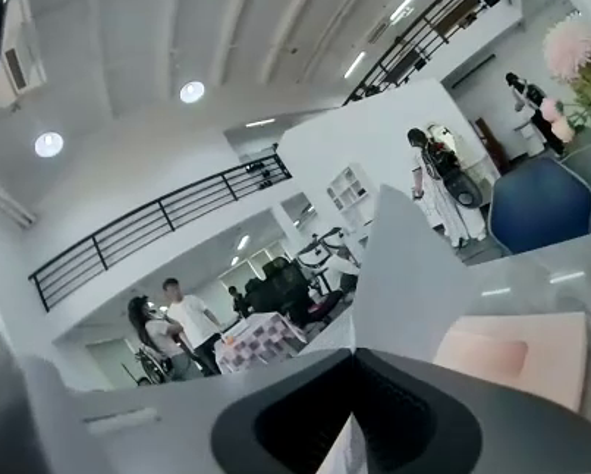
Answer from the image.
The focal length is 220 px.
How far does the spot at pixel (318,74) sit from the spot at pixel (219,179)? [meters] Format: JSON
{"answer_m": 5.29}
Range to the spot at pixel (321,140)? [meters] Format: JSON
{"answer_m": 4.30}
Depth order question: does the spot at pixel (351,100) come after the spot at pixel (553,160) going away from the camera? Format: JSON
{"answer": true}
Less than 15 meters between the lens and the spot at pixel (318,74)? Format: JSON
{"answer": true}
please estimate depth for the spot at pixel (219,179)
[meters] Format: JSON
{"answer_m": 5.26}
